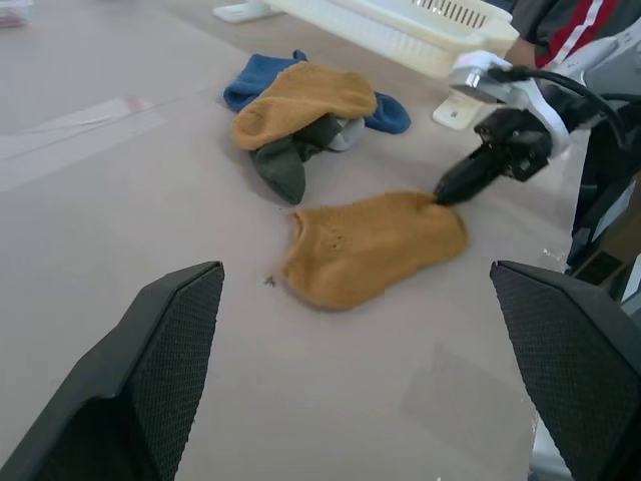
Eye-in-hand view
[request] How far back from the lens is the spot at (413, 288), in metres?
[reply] Estimated at 0.281 m.
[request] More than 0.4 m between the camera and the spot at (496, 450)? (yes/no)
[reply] No.
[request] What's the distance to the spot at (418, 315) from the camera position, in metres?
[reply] 0.264 m, roughly.
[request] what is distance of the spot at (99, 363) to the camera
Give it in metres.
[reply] About 0.061 m from the camera.
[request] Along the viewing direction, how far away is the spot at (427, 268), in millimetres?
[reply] Around 301 mm.
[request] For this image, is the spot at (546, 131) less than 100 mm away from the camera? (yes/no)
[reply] No.
